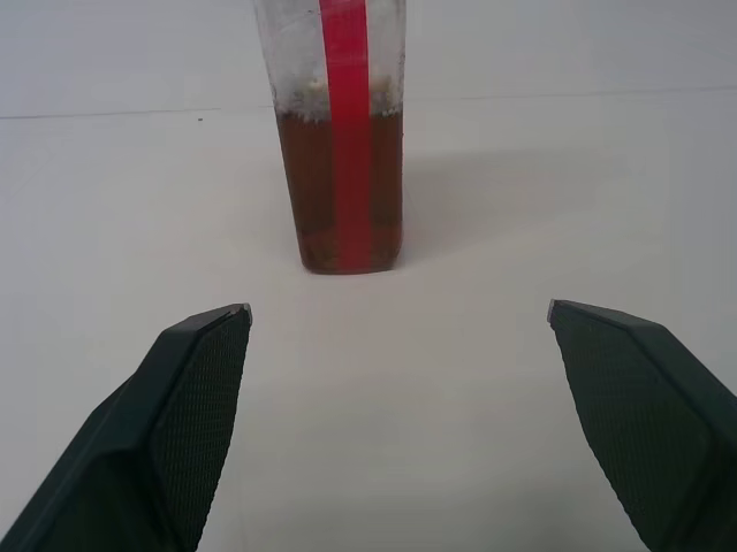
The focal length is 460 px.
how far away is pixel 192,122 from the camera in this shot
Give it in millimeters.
288 mm
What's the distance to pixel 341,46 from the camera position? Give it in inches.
5.5 in
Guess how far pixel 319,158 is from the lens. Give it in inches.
6.4 in
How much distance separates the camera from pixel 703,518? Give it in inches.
2.4 in
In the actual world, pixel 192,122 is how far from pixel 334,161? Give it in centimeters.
17.1 cm
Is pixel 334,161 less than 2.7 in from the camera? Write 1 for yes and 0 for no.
0
